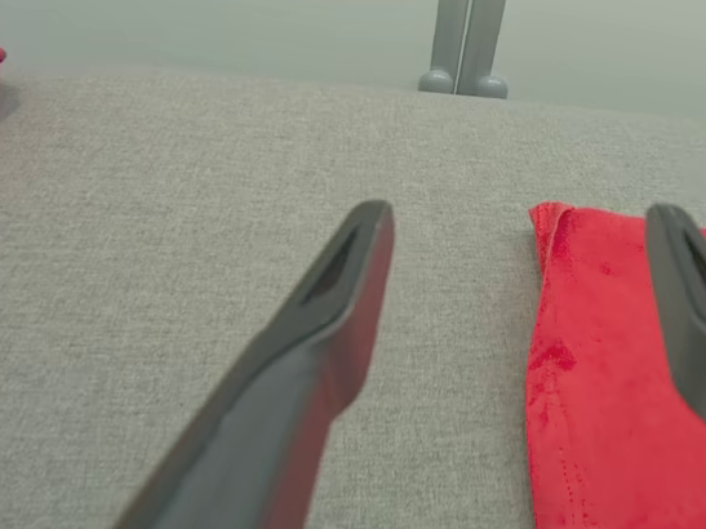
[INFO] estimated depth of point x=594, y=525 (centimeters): 18.9
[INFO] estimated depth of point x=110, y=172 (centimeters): 32.8
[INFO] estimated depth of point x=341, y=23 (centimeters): 68.9
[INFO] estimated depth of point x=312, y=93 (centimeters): 41.5
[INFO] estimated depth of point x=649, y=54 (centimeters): 68.3
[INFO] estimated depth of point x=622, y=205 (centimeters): 32.1
